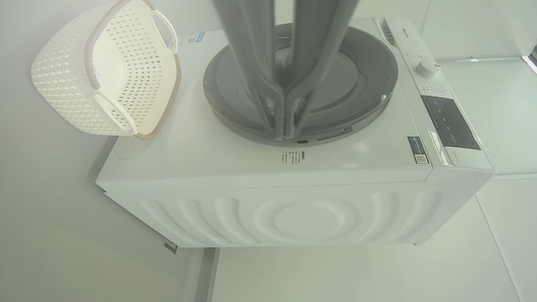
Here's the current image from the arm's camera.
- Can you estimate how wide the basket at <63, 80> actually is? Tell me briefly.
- 30.3 cm, roughly.
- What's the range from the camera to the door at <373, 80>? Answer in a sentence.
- The camera is 56.9 cm from the door at <373, 80>.
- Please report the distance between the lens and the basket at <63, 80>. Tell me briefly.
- 39.9 cm from the camera.
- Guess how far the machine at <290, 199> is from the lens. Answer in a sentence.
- The camera is 54.5 cm from the machine at <290, 199>.
